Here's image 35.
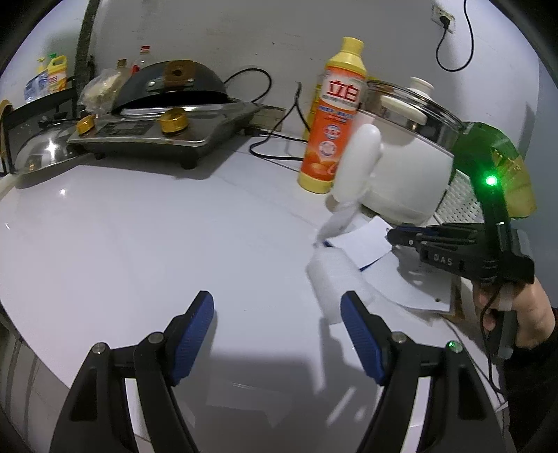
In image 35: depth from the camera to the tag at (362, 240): 237 mm
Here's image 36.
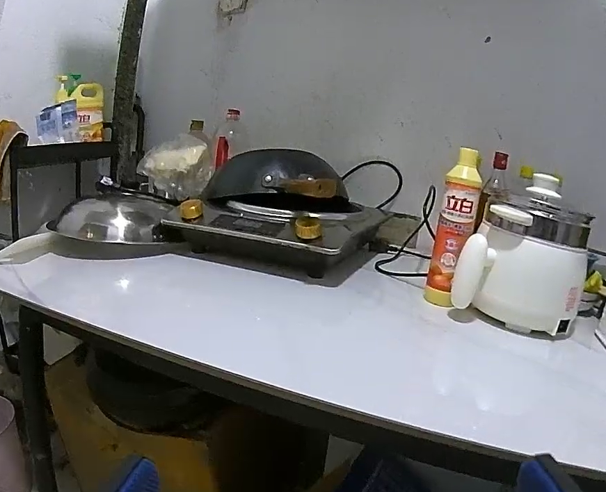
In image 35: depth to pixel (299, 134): 584 mm
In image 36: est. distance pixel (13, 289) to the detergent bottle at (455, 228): 653 mm
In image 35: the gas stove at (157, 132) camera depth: 235 mm
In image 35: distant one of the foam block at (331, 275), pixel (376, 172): pixel (376, 172)
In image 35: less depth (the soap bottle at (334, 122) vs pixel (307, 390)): pixel (307, 390)
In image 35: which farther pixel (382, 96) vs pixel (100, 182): pixel (100, 182)
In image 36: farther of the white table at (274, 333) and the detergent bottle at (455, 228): the detergent bottle
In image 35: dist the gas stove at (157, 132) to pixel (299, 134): 452 mm
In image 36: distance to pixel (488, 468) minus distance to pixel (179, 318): -182 mm
